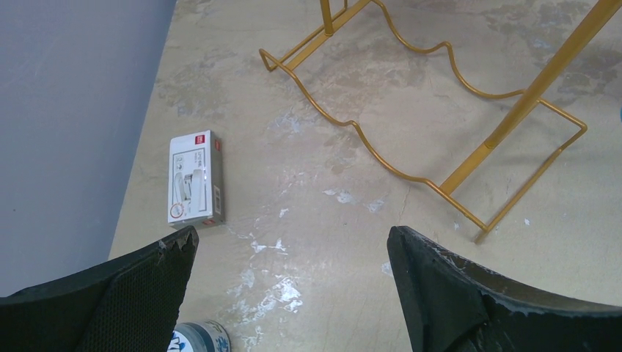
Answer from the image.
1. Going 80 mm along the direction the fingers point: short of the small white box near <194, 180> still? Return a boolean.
true
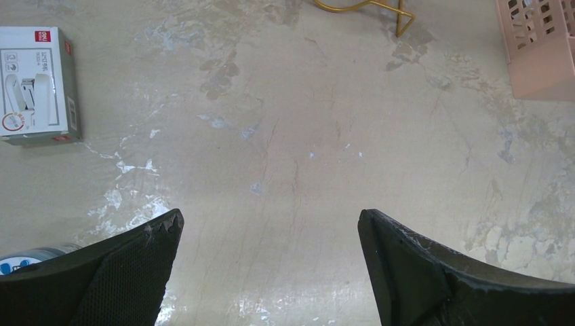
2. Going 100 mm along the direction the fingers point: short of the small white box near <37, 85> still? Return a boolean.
true
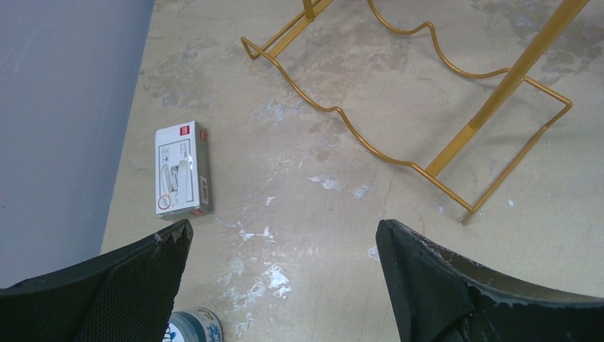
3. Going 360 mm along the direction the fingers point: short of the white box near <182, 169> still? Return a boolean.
false
